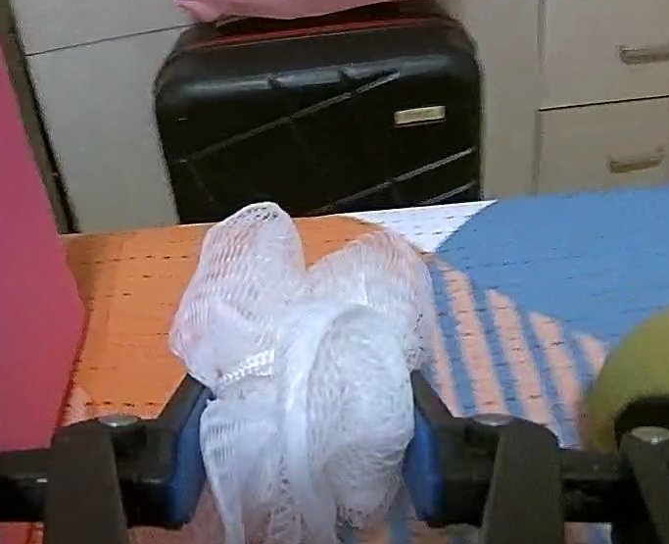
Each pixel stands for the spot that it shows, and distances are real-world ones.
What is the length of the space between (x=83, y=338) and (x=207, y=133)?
52.7cm

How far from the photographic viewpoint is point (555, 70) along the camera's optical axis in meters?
0.976

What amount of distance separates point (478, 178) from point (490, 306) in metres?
0.585

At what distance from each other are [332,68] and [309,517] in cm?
64.5

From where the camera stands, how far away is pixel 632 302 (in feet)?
0.762

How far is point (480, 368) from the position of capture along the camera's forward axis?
21.7 cm

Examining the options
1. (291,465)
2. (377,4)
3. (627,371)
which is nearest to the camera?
(291,465)

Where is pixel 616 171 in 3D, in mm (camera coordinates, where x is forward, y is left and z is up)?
(1102, -452, 155)

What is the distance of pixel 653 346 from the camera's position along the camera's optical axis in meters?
0.157

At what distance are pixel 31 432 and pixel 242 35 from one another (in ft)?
2.166

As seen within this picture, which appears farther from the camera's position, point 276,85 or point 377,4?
point 377,4

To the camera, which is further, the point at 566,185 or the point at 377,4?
the point at 566,185

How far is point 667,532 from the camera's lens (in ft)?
0.228

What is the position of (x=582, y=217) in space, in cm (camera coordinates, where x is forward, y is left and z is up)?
(27.2, -9.6, 2.0)

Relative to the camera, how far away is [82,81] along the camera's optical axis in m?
0.902

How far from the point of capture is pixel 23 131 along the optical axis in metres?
0.193

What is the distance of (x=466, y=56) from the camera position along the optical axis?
0.732 m
